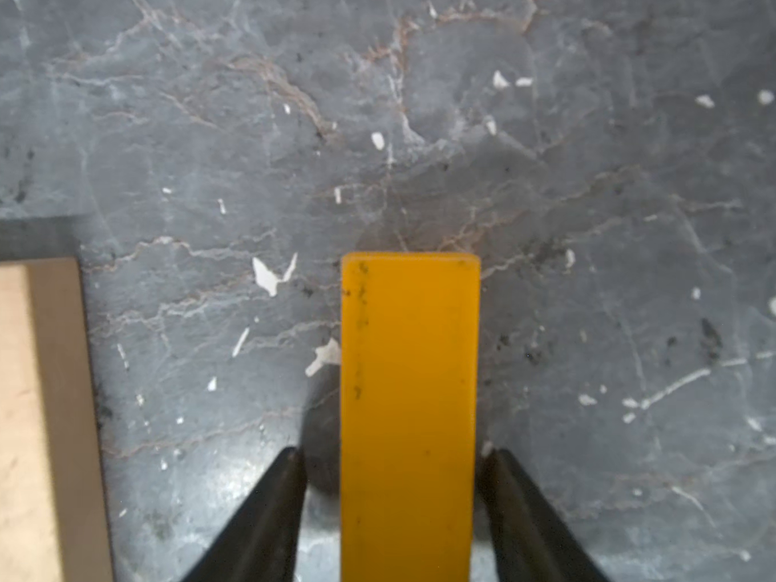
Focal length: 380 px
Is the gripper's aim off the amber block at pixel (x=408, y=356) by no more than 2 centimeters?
no
